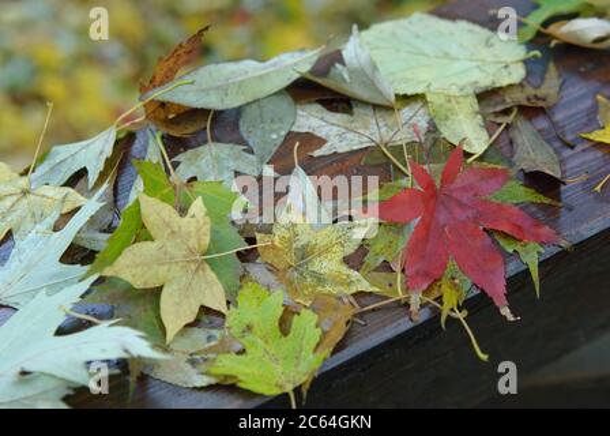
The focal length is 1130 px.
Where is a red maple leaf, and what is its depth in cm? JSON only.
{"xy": [459, 225], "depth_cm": 42.8}
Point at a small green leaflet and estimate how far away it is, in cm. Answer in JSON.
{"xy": [236, 81], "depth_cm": 50.1}
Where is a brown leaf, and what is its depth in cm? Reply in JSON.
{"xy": [166, 74], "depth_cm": 48.7}
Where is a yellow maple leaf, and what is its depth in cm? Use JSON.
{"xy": [173, 263], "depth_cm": 41.4}
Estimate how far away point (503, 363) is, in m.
0.492
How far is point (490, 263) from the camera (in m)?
0.420
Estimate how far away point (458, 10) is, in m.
0.562
